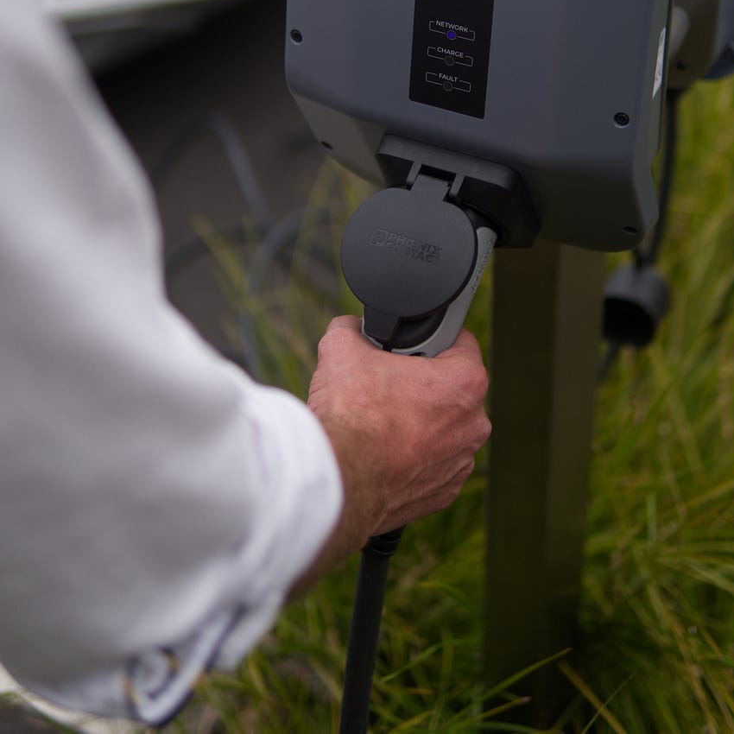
distance camera to the grey mounting pole - 5 feet
depth at the black connector cap at pixel column 408, row 260 - 4 feet
the spot at pixel column 325, row 70 depth from viewpoint - 4 feet
the spot at pixel column 441, row 221 distance to camera - 4 feet
depth of the spot at pixel column 17, row 245 - 3 feet
the spot at pixel column 199, row 542 camera depth - 3 feet
